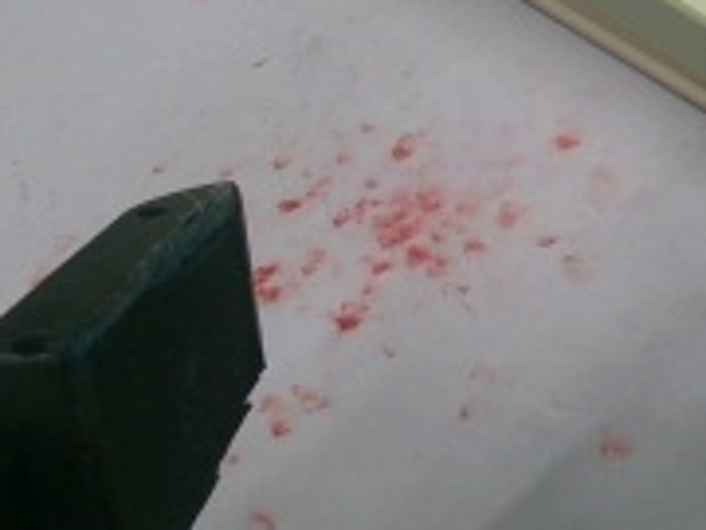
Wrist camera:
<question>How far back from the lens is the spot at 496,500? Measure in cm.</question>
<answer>about 12.3 centimeters</answer>
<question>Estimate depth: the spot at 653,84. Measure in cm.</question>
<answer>about 14.9 centimeters</answer>
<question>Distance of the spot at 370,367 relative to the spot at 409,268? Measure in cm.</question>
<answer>about 1.9 centimeters</answer>
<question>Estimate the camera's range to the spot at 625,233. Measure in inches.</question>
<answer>about 5.4 inches</answer>
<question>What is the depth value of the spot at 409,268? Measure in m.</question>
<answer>about 0.151 meters</answer>
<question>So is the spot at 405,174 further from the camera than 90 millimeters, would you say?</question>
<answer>yes</answer>
